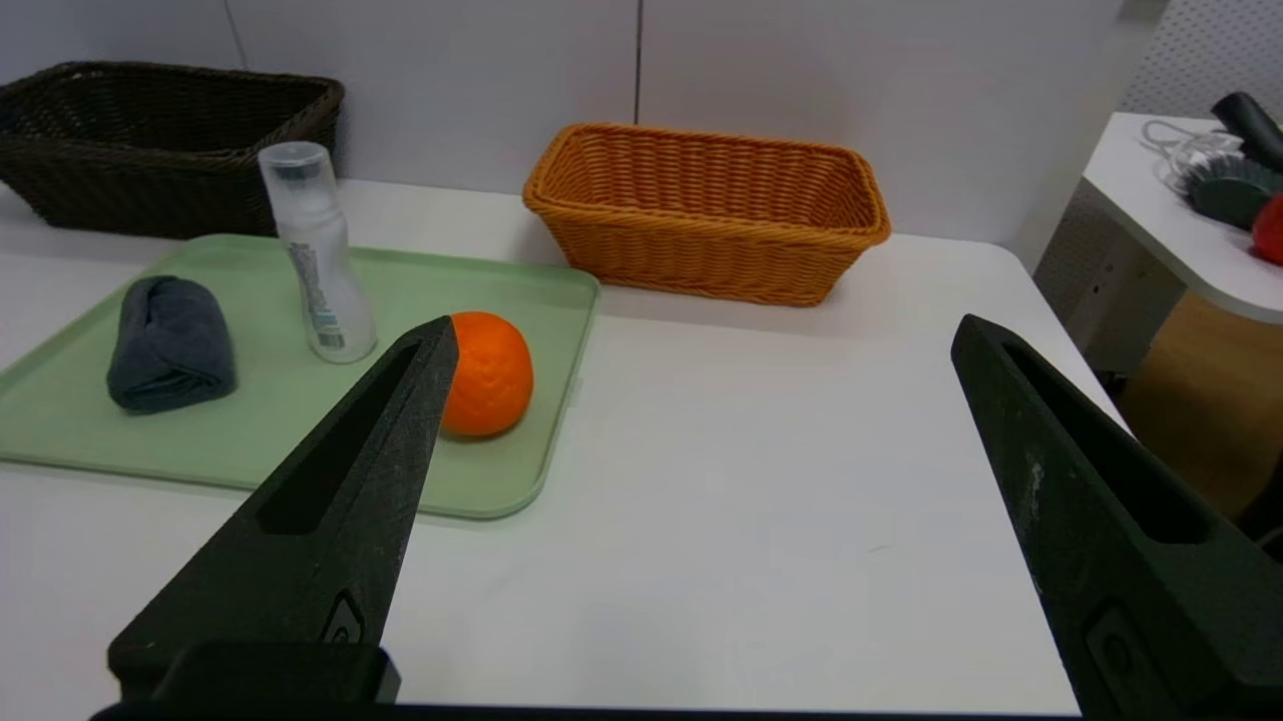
What's farther from the viewpoint: the tan basket at (684, 243) or the white bottle at (296, 166)?
tan basket
Is the breadth of the white bottle at (296, 166) smaller than 9 centimeters?
yes
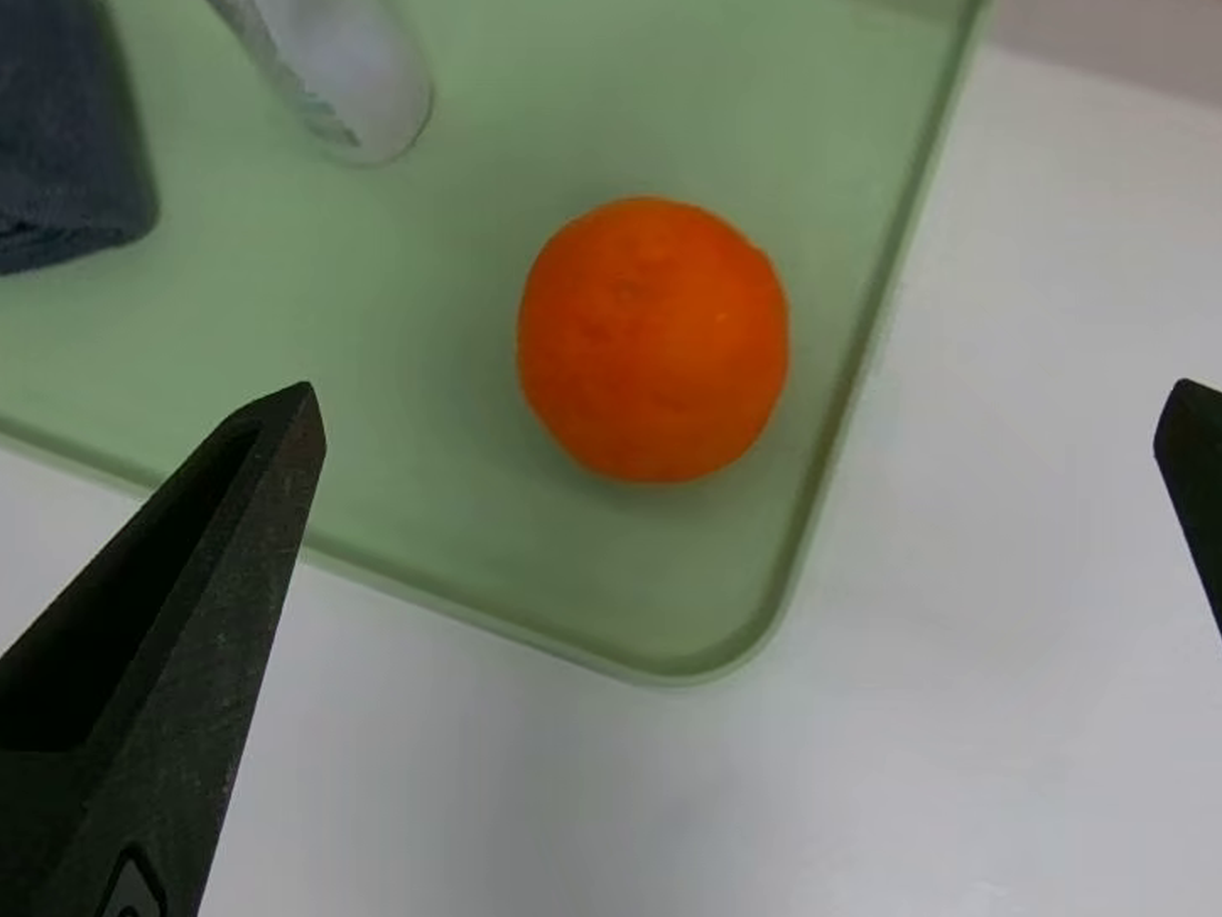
What's farther from the viewpoint: the grey-blue ribbed cloth at (29, 193) or the orange at (652, 358)?
grey-blue ribbed cloth
Is the breadth of the orange at (652, 358) smaller than 3 centimeters?
no
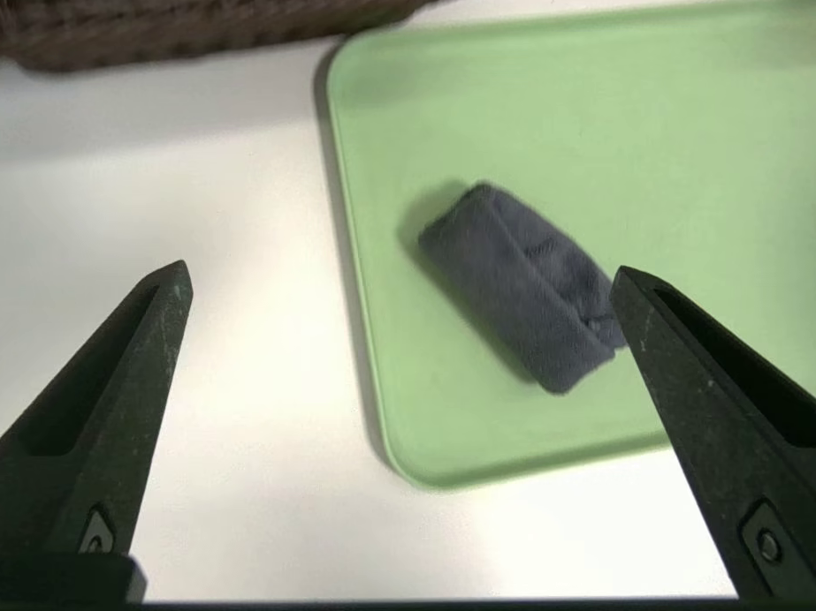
What's farther from the viewpoint: the green tray at (697, 128) or the dark grey-blue cloth at (532, 285)?
green tray
Is the breadth of the dark grey-blue cloth at (532, 285) smaller than 5 centimeters?
no
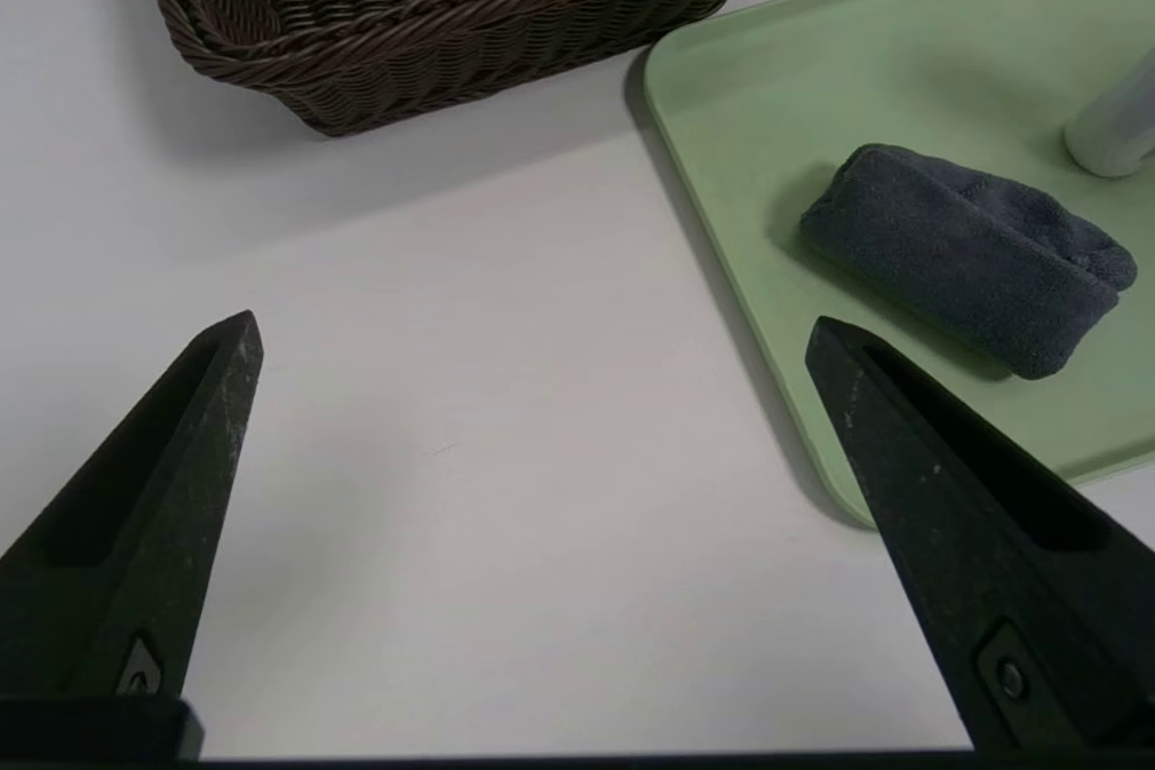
What's farther from the viewpoint: the green tray at (941, 56) or the dark brown basket at (382, 33)?
green tray
Is the breadth of the dark grey cloth at (962, 239) smaller than 3 centimeters?
no
